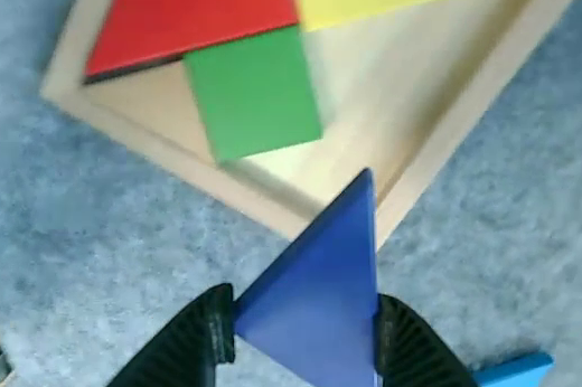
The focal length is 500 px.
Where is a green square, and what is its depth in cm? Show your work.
Pixel: (252, 88)
Edges: (240, 40), (267, 150)
Span in pixels = √((267 − 240)² + (150 − 40)²) = 113 px
Actual span ≈ 3.4 cm
Depth = focal length × actual span / span in pixels = 500 × 3.4 / 113 = 15.0 cm
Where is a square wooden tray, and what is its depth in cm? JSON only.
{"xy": [406, 79], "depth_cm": 16.0}
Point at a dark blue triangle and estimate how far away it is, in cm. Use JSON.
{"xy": [307, 312], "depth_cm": 11.5}
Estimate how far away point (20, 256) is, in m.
0.189
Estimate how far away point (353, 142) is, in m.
0.168
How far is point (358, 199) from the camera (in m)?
0.105
